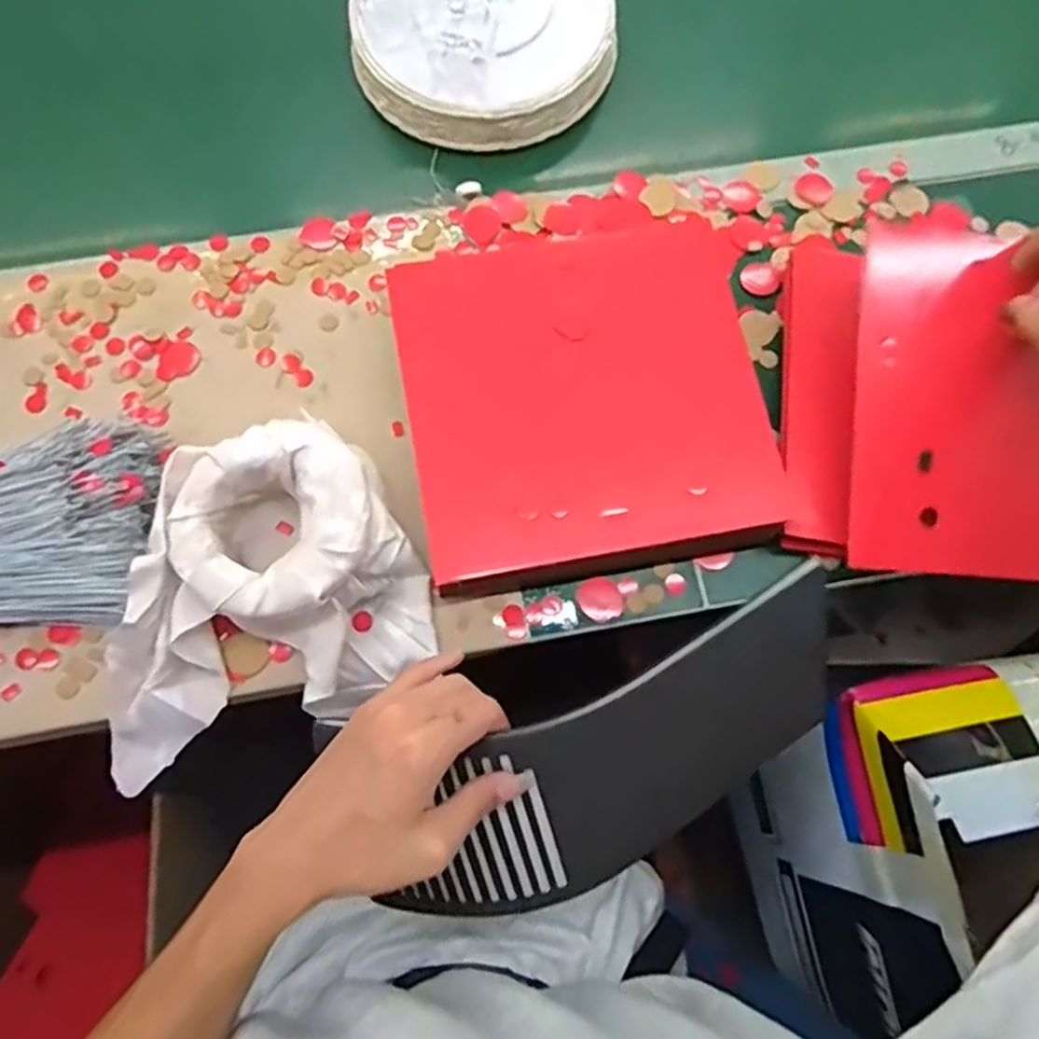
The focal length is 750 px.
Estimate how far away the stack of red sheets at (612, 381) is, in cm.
49.8
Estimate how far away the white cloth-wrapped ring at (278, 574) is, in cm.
45.9
